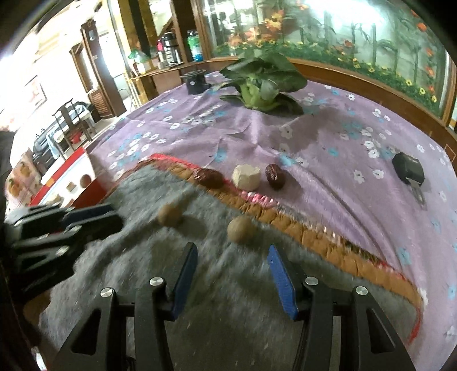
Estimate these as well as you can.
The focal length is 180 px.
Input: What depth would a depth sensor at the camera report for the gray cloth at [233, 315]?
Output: 109 millimeters
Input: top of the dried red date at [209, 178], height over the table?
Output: 26 millimeters
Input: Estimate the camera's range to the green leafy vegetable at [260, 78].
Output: 228 millimeters
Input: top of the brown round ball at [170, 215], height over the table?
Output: 24 millimeters
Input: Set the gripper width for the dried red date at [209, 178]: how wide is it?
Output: 18 millimeters
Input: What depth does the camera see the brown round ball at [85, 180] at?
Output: 213 millimeters
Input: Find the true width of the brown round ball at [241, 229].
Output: 21 millimeters
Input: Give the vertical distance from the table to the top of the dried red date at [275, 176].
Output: 18 millimeters
